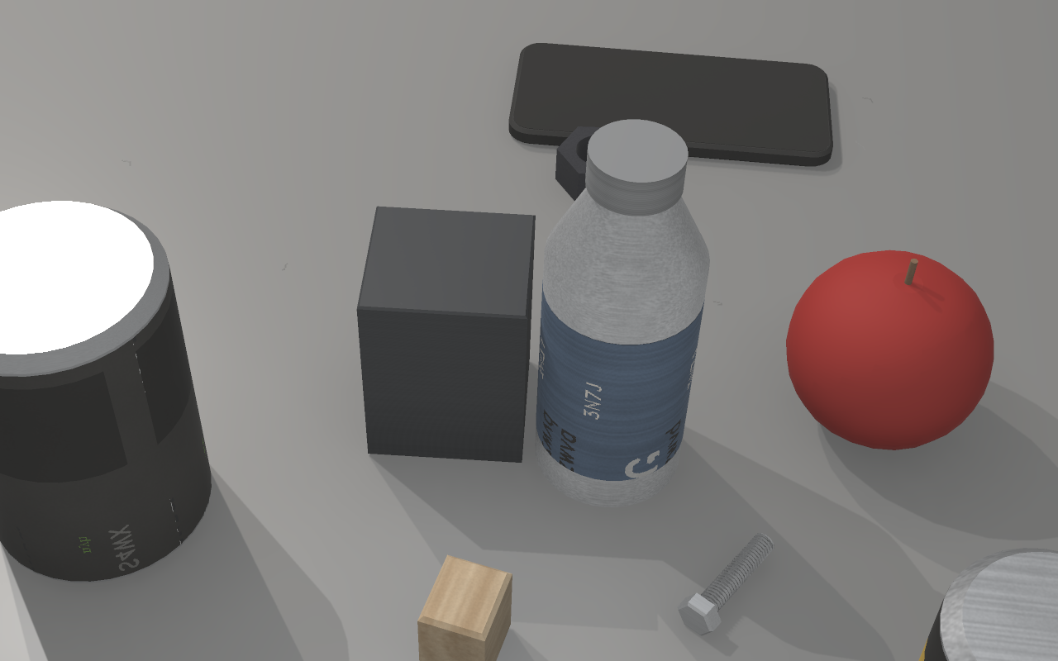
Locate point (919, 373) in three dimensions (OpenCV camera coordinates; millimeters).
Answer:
(132, 15, 497)

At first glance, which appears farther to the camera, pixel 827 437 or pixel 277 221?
pixel 277 221

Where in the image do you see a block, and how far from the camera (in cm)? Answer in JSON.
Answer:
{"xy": [465, 613], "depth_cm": 45.1}

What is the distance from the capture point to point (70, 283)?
435mm

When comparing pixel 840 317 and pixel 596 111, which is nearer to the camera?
pixel 840 317

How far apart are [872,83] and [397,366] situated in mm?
319

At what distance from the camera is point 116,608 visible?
486mm

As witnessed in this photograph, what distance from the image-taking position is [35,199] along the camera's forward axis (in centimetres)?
62.7

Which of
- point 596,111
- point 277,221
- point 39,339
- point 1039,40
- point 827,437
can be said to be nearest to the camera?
point 39,339

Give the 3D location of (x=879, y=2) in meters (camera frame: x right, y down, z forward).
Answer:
(0.179, -0.167, 0.751)

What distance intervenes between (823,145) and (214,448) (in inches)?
11.82

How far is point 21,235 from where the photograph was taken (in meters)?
0.449

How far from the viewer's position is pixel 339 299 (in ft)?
1.936

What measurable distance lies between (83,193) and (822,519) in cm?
33.8

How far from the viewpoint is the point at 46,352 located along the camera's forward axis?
0.416 meters

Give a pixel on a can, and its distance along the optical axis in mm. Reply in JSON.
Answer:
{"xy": [93, 397], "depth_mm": 429}

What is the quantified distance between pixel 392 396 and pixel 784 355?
16.1 cm

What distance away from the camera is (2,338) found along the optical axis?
419mm

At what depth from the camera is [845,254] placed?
61.7 cm
